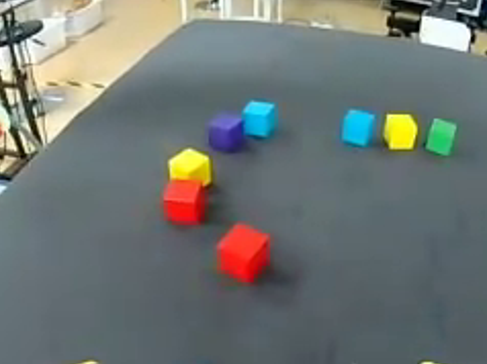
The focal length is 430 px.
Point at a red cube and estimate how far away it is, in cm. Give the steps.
Position in the image: (246, 248)
Edges: (231, 275), (254, 230)
Span in pixels = sqrt((254 - 231)^2 + (275 - 230)^2) = 51 px
Physical span: about 4.1 cm
Distance from the camera = focal length * physical span / span in pixels = 430 * 4.1 / 51 = 34.6 cm
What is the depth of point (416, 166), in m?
0.474
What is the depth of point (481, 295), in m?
0.342
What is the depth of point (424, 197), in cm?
43.6
